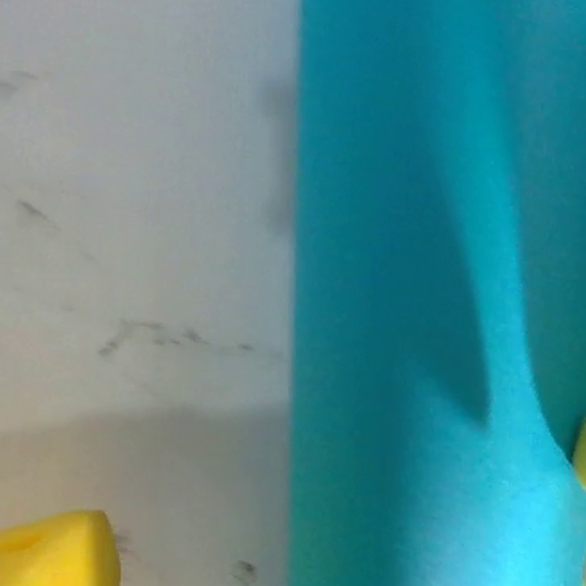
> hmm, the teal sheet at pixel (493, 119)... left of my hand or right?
Right.
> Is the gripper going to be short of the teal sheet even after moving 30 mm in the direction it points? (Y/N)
Y
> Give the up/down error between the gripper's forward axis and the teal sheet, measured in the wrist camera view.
Moving 53 mm up aligns it.
